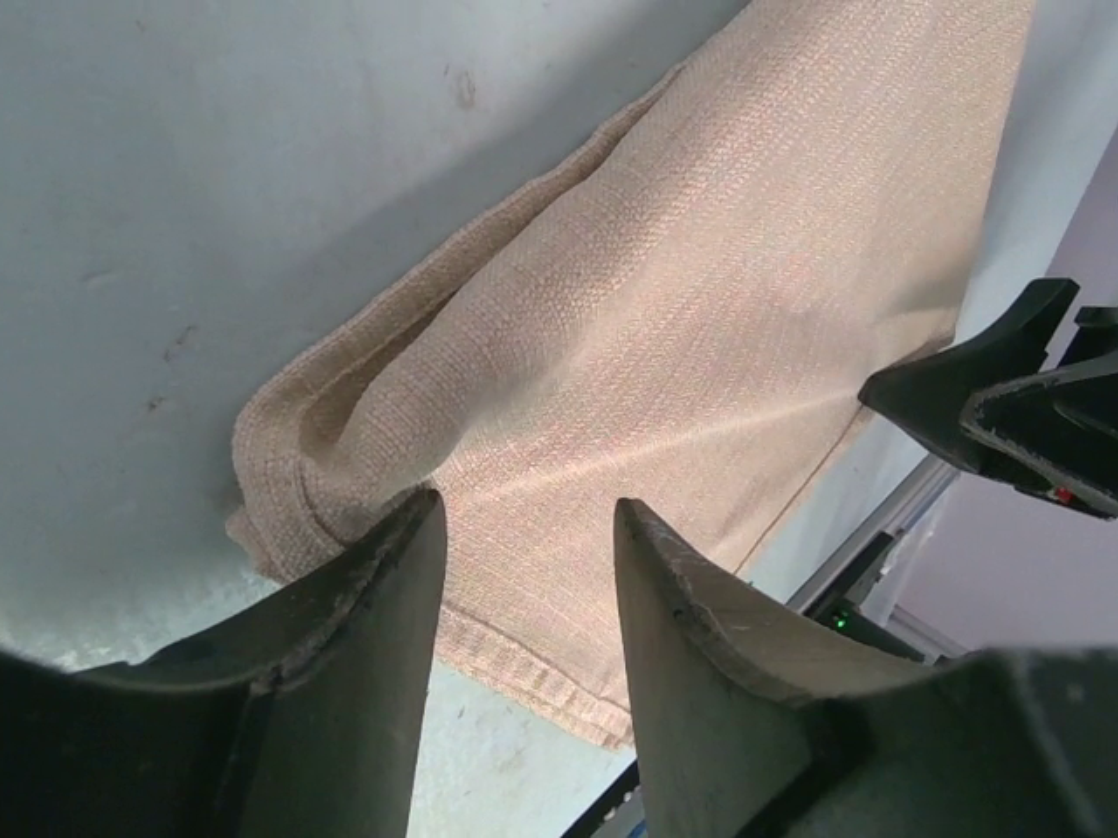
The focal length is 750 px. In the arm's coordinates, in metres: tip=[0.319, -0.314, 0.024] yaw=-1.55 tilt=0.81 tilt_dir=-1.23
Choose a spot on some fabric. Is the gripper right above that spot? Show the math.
Fabric: at (626, 348)
Spot straight below the gripper: (468, 478)
Gap right in the image ≈ 0.047 m
Gap up in the image ≈ 0.012 m
Image right, in the arm's axes = (cos(yaw), sin(yaw)) = (cos(-1.55), sin(-1.55)) = (0.021, -1.000)
Image up, in the arm's axes = (-sin(yaw), cos(yaw)) = (1.000, 0.021)
Move = gap right × image right + gap up × image up = 0.047 × (0.021, -1.000) + 0.012 × (1.000, 0.021) = (0.013, -0.047) m
New position = tip + move = (0.319, -0.314) + (0.013, -0.047) = (0.332, -0.361) m
Length of the move = √(0.013² + (-0.047)²) = 0.049 m
Lined up (within 0.02 m)? 0.049 ≥ 0.02, so no
